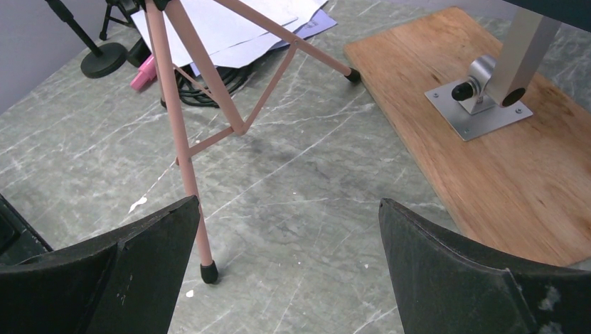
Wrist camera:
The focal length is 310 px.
**Determine whether pixel [481, 124] is located at a distance greater than 31 cm from the camera. Return JSON.**
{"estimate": true}

**How far into the scene is pixel [277, 221], counting from the camera? Give it in cm. Return JSON.**
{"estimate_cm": 40.8}

**how far pixel [107, 177] from pixel [266, 208]
Give it in cm. Return JSON.**
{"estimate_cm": 29.5}

**how about pixel [281, 34], is it farther than 28 cm from the camera
Return JSON.**
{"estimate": true}

**Quick sanity check: pixel [107, 177] more than 20 cm out from the camera? Return JSON.**
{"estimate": true}

**Camera distance of pixel [424, 185]? Give it in cm. Return JSON.**
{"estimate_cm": 39.1}

